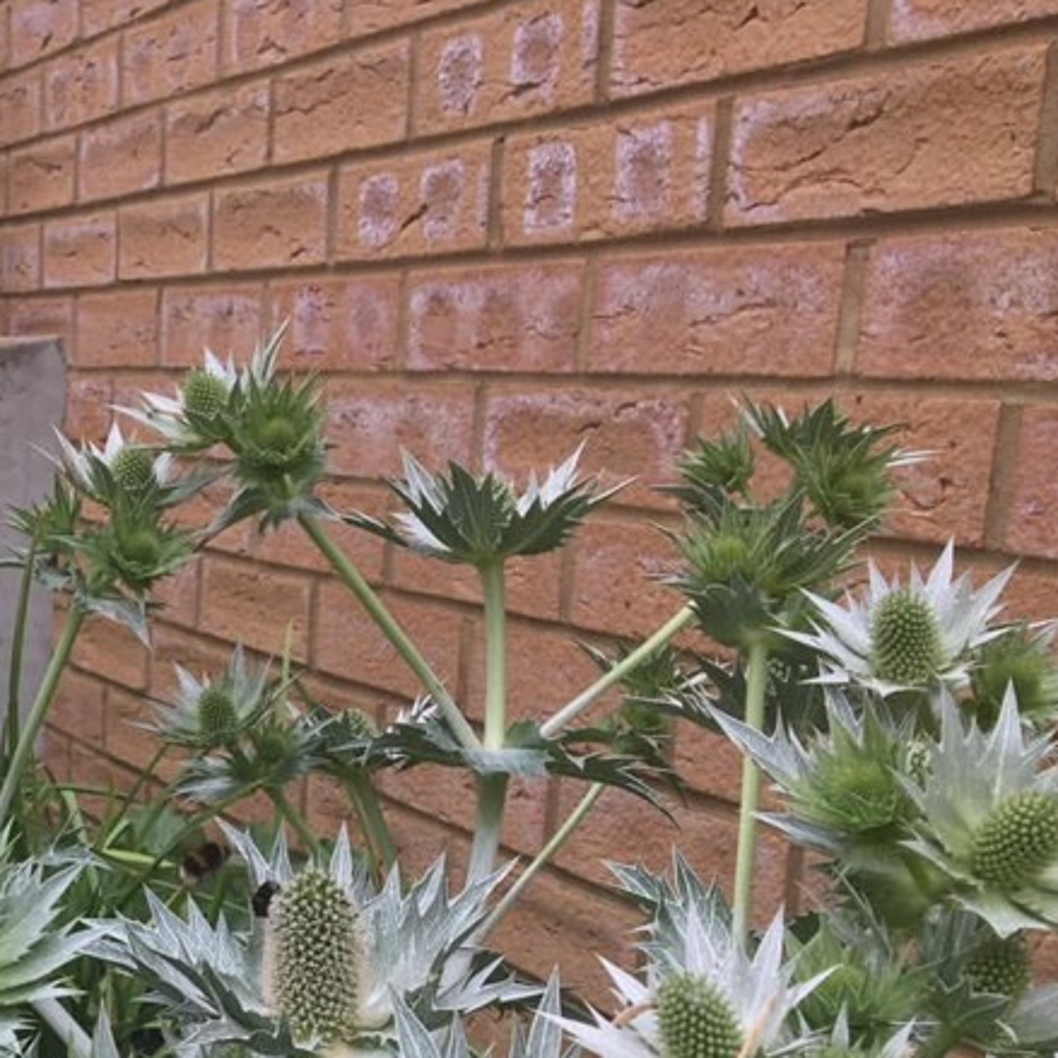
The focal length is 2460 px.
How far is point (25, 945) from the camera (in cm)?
95.9
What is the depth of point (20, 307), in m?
2.255
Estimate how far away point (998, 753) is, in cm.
86.9
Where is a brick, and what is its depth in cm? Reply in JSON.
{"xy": [888, 140], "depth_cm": 124.8}
